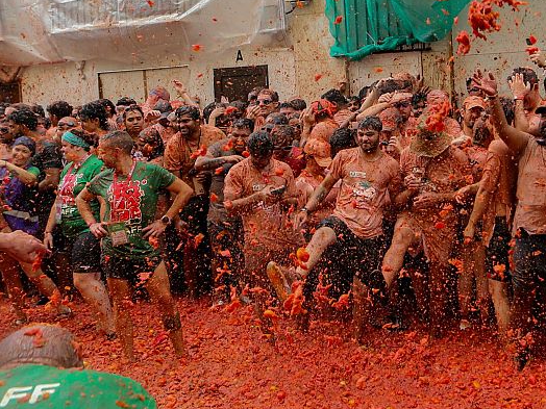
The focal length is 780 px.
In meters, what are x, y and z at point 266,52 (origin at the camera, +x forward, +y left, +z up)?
(15.11, 0.13, 2.95)

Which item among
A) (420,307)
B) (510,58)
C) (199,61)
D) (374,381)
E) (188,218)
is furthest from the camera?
(199,61)

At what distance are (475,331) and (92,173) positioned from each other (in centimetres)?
386

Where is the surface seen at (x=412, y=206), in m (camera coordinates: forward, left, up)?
(7.08, -1.26, -0.02)

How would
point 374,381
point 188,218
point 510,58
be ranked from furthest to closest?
point 510,58 → point 188,218 → point 374,381

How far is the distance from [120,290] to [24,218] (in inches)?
102

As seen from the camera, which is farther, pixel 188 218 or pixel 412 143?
pixel 188 218

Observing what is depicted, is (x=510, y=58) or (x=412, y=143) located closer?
(x=412, y=143)

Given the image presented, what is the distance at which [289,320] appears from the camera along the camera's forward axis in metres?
7.50

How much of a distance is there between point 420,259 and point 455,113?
19.2 ft

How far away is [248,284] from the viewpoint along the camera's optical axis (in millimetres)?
7570

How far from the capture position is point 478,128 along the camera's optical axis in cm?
752

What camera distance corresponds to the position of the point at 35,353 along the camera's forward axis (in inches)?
102

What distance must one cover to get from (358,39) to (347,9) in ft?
1.78

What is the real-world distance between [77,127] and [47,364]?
7.25m

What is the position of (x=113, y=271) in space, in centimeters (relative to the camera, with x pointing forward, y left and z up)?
(663, 138, -58)

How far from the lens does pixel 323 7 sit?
14.3m

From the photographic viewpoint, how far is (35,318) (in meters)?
8.66

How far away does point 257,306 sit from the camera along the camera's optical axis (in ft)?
24.1

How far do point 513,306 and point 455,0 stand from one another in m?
7.93

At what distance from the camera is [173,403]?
19.9ft

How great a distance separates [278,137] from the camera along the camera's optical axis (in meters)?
8.08
